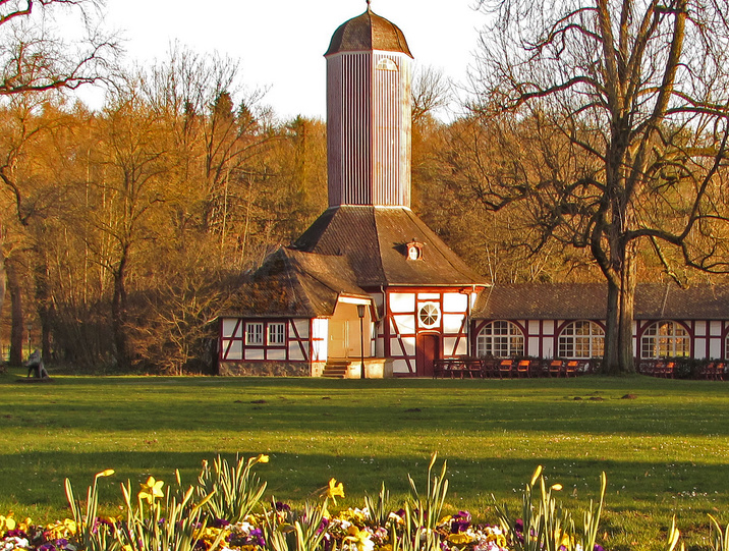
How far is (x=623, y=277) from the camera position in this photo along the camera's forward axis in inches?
1414

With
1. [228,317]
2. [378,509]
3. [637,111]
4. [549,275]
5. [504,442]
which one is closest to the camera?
[378,509]

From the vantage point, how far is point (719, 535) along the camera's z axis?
213 inches

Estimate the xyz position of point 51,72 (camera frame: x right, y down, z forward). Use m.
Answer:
(-8.87, -5.74, 34.11)

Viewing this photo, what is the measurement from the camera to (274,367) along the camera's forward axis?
46.4m

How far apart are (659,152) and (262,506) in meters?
29.8

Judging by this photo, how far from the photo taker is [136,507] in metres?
7.46

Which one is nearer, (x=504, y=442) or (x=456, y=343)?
(x=504, y=442)

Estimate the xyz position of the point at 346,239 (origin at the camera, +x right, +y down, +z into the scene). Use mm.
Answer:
(-740, -1563, 50802)

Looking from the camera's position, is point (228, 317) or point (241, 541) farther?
point (228, 317)

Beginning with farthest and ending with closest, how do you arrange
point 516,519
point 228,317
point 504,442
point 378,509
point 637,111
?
point 228,317
point 637,111
point 504,442
point 516,519
point 378,509

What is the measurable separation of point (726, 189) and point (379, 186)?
20626 mm

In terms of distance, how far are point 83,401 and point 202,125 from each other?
31.9 metres

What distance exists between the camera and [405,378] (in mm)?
44439

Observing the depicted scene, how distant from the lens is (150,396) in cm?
2635

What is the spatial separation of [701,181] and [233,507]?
97.3 feet

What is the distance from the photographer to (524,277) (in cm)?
5123

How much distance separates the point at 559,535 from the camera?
20.9 ft

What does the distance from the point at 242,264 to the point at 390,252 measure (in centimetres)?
657

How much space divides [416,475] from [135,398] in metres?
15.6

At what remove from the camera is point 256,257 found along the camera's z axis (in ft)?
176

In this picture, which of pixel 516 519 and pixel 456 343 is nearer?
pixel 516 519

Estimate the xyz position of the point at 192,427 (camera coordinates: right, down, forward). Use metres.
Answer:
(-2.59, 2.32, 17.38)
